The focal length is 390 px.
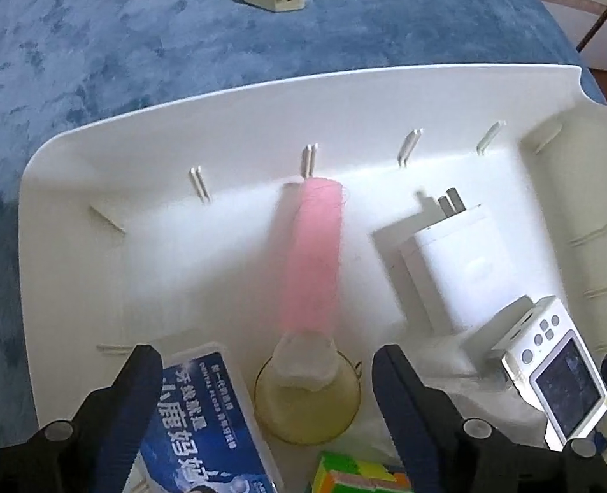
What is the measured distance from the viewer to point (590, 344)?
207 mm

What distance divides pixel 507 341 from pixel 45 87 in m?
0.351

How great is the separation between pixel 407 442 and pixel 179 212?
170 mm

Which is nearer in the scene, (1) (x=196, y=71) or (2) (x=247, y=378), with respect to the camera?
(2) (x=247, y=378)

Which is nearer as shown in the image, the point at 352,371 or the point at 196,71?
the point at 352,371

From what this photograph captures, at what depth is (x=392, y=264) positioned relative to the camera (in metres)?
0.212

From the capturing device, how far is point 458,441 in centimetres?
7.3

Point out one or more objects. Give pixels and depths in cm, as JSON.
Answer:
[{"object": "blue dental-floss box", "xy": [212, 457], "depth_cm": 15.0}, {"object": "white charger", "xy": [454, 265], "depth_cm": 18.3}, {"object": "yellowish cup", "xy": [308, 416], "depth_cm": 17.5}, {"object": "white bin", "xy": [72, 221], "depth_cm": 15.6}]

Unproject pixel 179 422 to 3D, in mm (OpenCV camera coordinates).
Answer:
(-53, 77, 153)

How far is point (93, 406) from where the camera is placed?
3.10 inches

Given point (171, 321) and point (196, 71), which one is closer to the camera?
point (171, 321)

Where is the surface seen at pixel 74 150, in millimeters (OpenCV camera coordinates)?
(-92, -40, 136)

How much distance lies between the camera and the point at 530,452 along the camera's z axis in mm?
70

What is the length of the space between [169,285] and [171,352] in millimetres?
36

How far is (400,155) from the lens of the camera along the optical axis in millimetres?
219

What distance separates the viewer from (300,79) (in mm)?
140

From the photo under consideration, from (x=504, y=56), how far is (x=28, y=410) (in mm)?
425

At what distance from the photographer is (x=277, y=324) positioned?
7.86 inches
